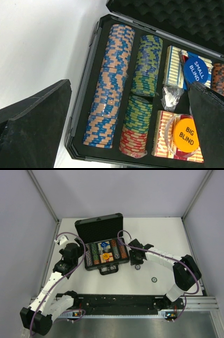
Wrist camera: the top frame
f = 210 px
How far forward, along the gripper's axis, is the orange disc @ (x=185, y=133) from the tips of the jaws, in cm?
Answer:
~3.4 centimeters
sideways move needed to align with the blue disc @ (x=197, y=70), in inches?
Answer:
right 4.4 inches
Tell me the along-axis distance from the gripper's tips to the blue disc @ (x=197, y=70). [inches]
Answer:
~4.9 inches
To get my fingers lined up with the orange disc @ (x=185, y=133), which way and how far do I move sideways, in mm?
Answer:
right 86 millimeters
